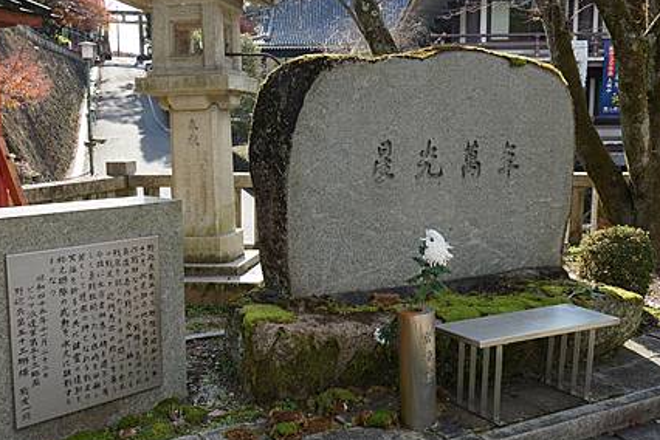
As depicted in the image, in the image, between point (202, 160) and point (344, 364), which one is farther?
point (202, 160)

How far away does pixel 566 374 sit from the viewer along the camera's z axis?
5328 millimetres

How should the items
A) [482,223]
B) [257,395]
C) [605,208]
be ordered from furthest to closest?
[605,208], [482,223], [257,395]

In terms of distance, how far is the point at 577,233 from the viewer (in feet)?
35.8

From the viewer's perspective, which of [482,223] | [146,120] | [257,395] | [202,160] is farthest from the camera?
[146,120]

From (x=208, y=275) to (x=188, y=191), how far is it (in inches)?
41.7

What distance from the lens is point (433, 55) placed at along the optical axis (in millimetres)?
5492

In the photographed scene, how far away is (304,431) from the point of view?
4214mm

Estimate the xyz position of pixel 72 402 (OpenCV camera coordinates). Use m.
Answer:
(-1.63, 1.15, 4.04)

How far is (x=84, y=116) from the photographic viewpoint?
1274 inches

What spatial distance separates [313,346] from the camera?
4.57m

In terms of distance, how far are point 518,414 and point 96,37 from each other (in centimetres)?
4655

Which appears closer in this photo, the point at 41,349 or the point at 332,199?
the point at 41,349

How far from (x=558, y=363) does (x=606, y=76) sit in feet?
64.0

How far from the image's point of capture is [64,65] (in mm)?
33163

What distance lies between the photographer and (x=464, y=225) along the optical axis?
5800 millimetres

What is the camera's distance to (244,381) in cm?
472

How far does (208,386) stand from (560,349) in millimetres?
2738

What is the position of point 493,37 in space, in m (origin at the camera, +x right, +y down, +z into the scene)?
(5.72, -6.39, 23.36)

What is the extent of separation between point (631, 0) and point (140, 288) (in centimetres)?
920

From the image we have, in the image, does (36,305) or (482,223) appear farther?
(482,223)

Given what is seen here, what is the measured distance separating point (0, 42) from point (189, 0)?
19.4 m

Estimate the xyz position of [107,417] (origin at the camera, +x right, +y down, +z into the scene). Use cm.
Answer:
(-147, 131, 425)
